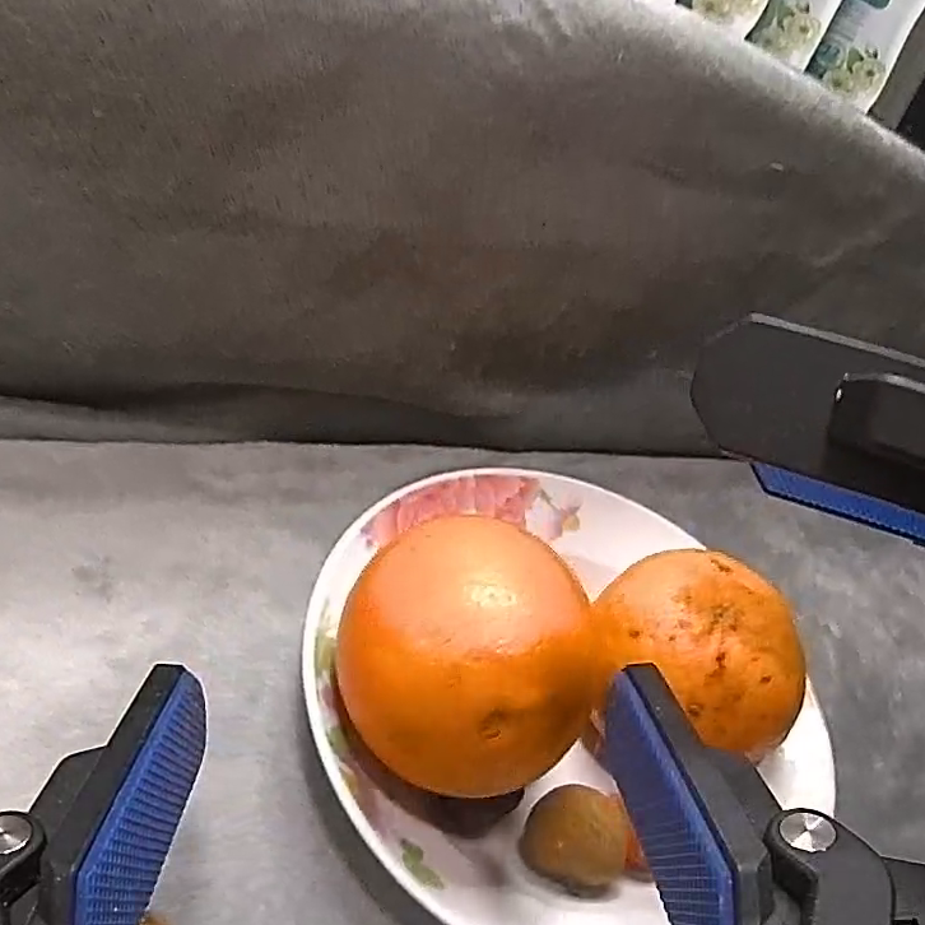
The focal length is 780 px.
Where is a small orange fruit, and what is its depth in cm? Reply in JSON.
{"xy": [466, 660], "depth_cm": 15.8}
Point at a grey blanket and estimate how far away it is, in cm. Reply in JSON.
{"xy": [204, 130], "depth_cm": 19.9}
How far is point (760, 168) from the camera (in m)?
0.271
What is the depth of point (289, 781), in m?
0.199
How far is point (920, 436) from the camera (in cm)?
7.7
